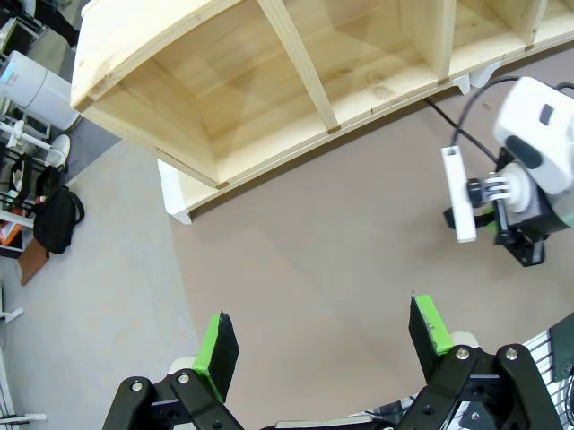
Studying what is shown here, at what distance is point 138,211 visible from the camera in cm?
172.7

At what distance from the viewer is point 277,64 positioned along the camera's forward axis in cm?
50.4

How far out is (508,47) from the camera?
37.6 cm

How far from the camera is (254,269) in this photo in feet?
1.707

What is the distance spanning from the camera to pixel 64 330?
1793 millimetres

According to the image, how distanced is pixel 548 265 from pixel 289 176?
43.8 cm

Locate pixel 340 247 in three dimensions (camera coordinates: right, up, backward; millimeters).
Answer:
(80, -42, -481)

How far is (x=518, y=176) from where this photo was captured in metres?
0.202

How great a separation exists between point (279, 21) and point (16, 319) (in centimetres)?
320.1

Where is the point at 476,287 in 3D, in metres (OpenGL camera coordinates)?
(0.269, -0.096, -0.400)

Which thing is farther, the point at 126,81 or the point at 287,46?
the point at 126,81

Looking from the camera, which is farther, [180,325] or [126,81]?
[180,325]

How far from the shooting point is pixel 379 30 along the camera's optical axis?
1.486 feet

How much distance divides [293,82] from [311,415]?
52.3 centimetres

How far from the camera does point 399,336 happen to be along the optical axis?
42.5 centimetres

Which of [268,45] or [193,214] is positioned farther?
[193,214]

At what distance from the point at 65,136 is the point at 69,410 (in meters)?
2.101

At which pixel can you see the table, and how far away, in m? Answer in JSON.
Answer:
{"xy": [314, 233], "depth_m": 0.499}
